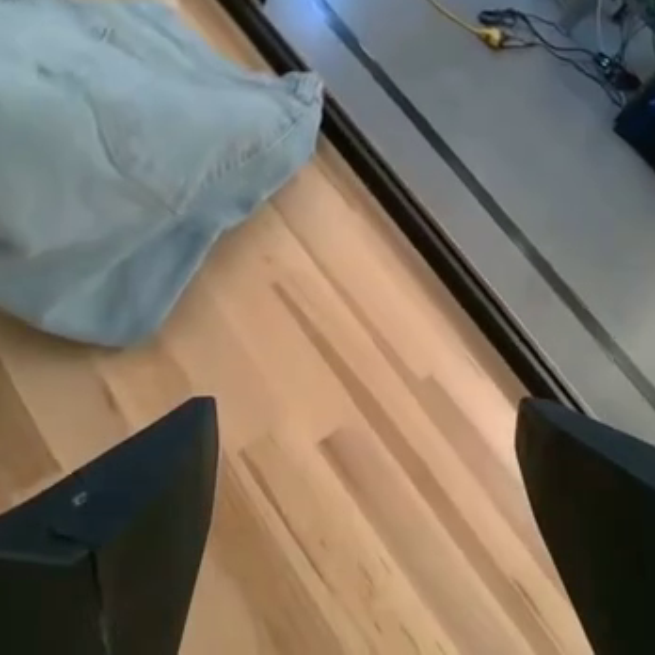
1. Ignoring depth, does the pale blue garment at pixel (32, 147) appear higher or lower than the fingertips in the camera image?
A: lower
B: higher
B: higher
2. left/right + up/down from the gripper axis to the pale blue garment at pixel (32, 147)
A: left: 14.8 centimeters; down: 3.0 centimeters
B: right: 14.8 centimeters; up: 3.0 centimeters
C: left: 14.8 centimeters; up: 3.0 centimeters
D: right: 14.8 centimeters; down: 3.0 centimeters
C: left: 14.8 centimeters; up: 3.0 centimeters
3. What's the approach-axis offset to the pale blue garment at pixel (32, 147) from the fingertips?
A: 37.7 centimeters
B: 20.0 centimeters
B: 20.0 centimeters
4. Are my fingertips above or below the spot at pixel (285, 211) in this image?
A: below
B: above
A: below
